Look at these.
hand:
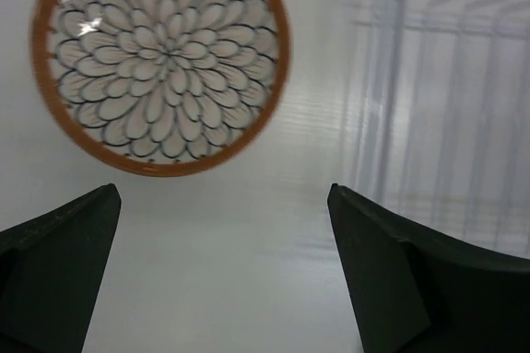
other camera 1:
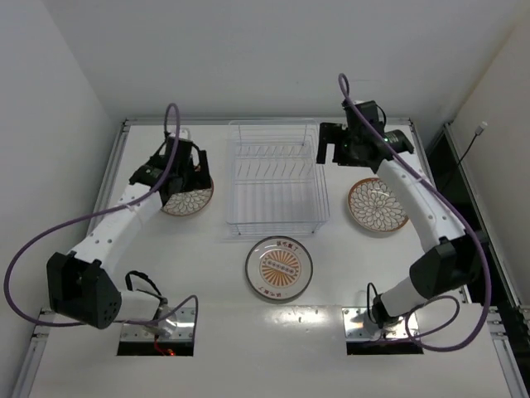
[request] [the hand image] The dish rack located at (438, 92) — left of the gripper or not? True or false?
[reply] false
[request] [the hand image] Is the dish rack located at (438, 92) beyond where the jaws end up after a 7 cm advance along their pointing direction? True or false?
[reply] true
